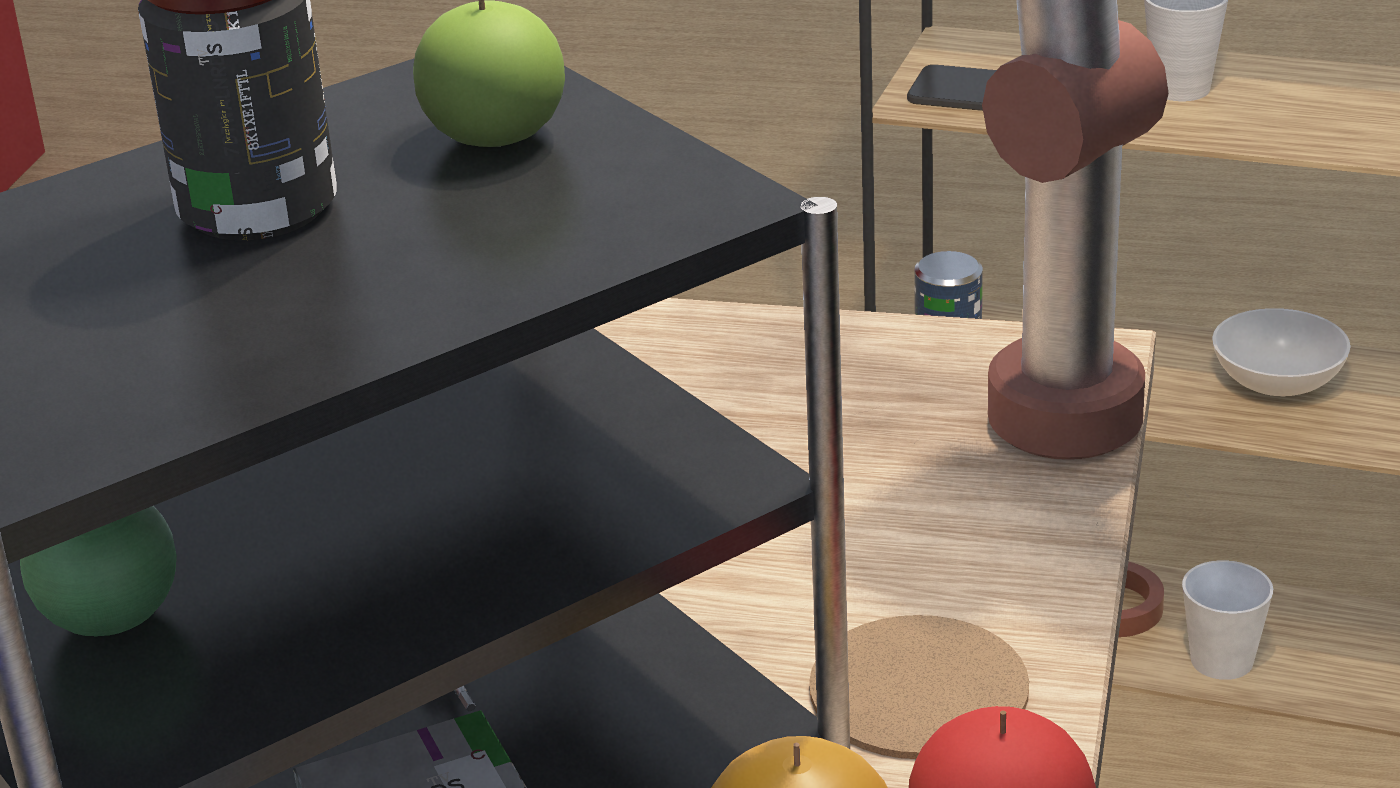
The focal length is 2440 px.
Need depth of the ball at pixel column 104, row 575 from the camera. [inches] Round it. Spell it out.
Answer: Thirty-six inches.
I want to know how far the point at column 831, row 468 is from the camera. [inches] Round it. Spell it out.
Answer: Forty inches.
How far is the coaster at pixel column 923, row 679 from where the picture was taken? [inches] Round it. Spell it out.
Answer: Forty-five inches.
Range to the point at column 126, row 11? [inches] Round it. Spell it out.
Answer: One hundred sixty-four inches.
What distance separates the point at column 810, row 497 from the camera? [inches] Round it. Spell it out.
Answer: Forty inches.
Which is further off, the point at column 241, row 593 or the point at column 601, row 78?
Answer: The point at column 601, row 78.
